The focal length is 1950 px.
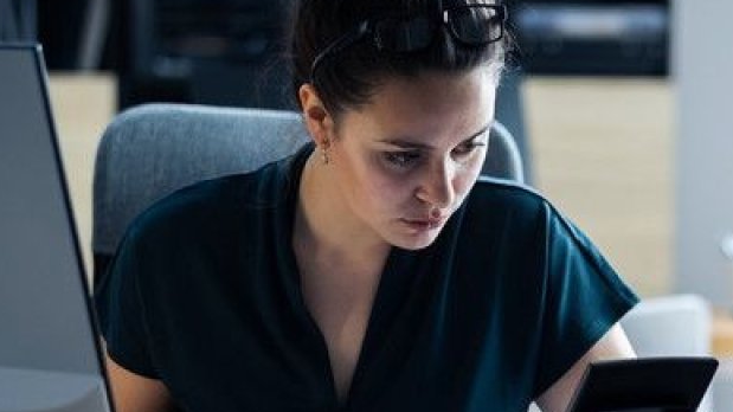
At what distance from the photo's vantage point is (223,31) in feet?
14.5

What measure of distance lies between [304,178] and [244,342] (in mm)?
183

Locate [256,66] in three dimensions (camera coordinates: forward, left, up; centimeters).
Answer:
(408, 23, 29)

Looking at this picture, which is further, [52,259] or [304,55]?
[304,55]

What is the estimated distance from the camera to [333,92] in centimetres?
183

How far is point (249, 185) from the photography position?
2009 mm

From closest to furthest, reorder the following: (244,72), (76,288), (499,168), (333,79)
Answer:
1. (76,288)
2. (333,79)
3. (499,168)
4. (244,72)

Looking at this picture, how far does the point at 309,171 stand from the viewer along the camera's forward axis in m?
1.99

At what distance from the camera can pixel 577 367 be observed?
1.97 meters

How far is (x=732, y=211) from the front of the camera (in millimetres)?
4541

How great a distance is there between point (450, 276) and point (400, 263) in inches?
2.1

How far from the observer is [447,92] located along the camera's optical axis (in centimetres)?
177

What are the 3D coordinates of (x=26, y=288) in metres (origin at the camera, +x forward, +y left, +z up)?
(1.39, 0.24, -0.06)

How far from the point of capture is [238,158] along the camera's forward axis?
2183mm

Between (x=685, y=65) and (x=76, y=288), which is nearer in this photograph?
(x=76, y=288)

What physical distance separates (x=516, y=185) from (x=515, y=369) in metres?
0.20

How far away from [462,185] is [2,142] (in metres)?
0.54

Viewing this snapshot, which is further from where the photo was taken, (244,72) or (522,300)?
(244,72)

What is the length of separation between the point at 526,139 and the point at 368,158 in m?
1.91

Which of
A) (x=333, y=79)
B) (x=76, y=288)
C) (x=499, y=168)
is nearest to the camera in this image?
(x=76, y=288)

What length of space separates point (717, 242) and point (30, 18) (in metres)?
1.67

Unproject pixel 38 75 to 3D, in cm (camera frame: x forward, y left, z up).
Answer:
(134, 22, 9)

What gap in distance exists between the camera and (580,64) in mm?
4418
